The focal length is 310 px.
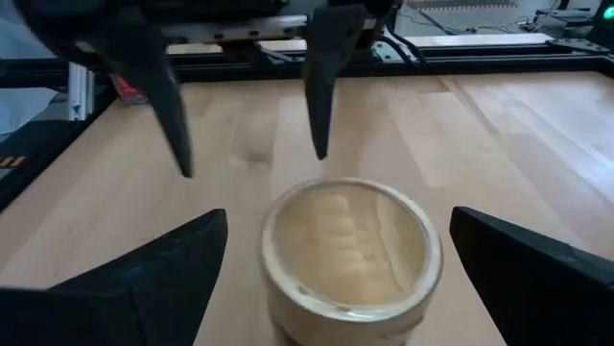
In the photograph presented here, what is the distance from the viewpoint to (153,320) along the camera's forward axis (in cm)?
6.7

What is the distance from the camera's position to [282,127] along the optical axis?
36.8cm

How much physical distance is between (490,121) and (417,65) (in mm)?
151

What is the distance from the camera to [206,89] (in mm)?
457

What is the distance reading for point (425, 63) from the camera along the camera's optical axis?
18.52 inches

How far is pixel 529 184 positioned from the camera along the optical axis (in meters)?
0.280

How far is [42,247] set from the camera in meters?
0.240

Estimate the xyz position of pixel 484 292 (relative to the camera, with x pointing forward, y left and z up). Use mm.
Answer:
(90, -52, -34)

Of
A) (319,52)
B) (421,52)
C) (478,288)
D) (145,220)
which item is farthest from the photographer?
(421,52)

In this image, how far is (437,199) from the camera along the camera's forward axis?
0.270 metres

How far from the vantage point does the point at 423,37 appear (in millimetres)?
611

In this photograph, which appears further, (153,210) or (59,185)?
(59,185)

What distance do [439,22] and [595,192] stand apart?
3518 millimetres

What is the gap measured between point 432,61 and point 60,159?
50.0 cm

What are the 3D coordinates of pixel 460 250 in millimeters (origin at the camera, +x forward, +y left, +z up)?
(102, -50, -25)

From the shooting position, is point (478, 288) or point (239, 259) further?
point (239, 259)

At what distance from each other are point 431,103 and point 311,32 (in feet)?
0.954

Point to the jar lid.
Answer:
[350, 239]
